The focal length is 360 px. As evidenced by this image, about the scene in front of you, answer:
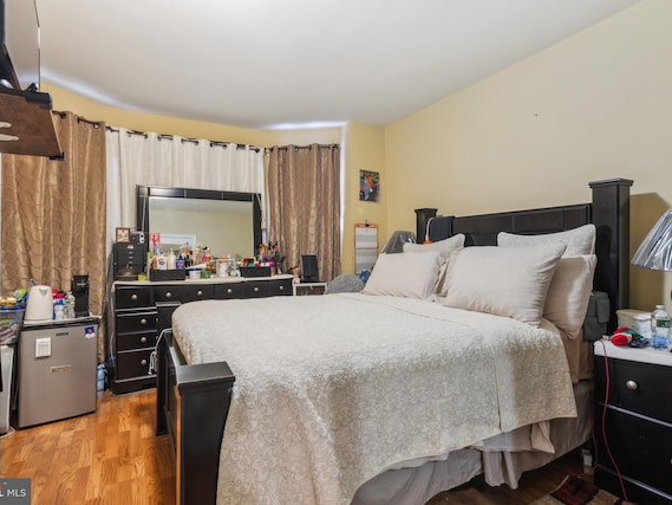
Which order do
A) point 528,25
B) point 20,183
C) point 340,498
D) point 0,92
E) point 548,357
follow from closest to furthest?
1. point 0,92
2. point 340,498
3. point 548,357
4. point 528,25
5. point 20,183

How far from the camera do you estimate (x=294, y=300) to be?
7.96 ft

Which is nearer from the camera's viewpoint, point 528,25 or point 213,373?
point 213,373

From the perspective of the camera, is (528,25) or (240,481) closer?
(240,481)

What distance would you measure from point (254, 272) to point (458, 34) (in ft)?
8.44

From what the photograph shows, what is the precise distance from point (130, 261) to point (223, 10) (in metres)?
2.17

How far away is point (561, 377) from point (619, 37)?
2.01 m

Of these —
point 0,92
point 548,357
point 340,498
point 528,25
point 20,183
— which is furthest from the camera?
point 20,183

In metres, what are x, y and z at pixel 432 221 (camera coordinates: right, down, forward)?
(0.86, -0.27, 3.20)

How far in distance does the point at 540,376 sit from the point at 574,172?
1.50 meters

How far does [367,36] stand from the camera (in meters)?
2.33

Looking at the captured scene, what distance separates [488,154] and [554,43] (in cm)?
82

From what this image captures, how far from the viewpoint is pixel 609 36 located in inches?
86.1

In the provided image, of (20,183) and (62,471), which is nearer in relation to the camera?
(62,471)

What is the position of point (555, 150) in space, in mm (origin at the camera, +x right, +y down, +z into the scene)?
(1504, -697, 2484)

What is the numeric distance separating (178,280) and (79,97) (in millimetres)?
1790

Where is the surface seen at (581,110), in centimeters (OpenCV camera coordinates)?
(158, -91, 233)

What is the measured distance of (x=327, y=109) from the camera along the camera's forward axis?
3.51m

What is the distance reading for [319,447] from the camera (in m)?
1.05

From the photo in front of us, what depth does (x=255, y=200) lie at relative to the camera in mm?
3814

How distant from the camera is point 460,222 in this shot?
3001 millimetres

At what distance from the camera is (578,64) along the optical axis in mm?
2343

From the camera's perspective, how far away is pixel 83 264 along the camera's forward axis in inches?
115
